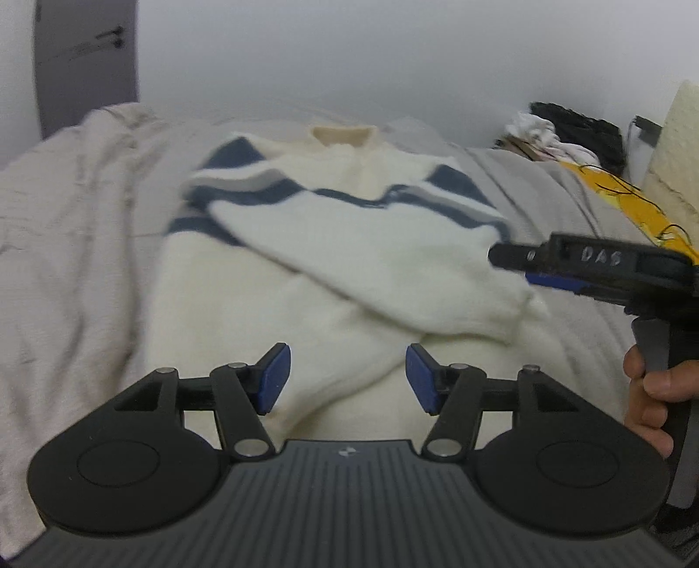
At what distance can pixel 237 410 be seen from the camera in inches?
2.93

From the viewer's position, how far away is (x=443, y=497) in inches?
1.84

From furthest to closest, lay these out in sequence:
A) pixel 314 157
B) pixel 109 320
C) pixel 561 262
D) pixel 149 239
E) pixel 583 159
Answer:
pixel 583 159 > pixel 314 157 > pixel 149 239 > pixel 109 320 > pixel 561 262

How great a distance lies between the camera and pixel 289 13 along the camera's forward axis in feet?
3.019

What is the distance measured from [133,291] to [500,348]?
404 mm

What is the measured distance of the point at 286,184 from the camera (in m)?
0.469

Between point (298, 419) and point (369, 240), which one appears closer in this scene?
point (298, 419)

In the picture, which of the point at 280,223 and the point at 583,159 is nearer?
the point at 280,223

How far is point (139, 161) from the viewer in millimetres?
536

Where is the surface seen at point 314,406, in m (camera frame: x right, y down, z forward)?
(-0.028, 0.098, 0.234)

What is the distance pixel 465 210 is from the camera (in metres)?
0.445

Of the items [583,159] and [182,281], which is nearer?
[182,281]

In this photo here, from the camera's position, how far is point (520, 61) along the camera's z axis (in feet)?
3.168

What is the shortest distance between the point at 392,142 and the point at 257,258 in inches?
19.49

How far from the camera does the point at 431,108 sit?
3.785 ft

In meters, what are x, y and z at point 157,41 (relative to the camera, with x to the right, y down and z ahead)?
(-0.798, -0.963, 0.918)

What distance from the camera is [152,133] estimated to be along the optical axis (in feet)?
2.124

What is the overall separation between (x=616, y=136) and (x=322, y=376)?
1402 millimetres

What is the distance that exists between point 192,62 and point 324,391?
1366 mm

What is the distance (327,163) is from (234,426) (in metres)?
0.549

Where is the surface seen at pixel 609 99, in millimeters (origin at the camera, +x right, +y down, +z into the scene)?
(1130, -774, 950)

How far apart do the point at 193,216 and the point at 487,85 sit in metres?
1.208

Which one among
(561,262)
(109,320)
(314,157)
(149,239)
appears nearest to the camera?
(561,262)
